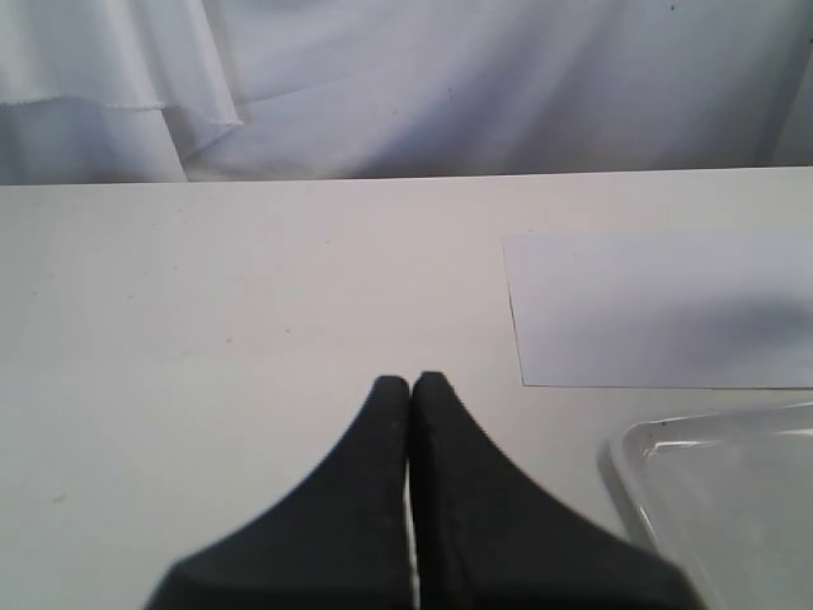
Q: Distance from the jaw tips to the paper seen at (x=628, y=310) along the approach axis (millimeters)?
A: around 351 mm
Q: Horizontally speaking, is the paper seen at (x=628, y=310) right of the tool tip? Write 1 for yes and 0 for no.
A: 1
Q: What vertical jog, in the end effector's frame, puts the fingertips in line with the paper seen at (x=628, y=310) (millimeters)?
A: 126 mm down
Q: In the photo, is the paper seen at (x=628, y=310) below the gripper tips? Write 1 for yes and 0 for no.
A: 0
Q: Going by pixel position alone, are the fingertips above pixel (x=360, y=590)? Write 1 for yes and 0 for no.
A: 1
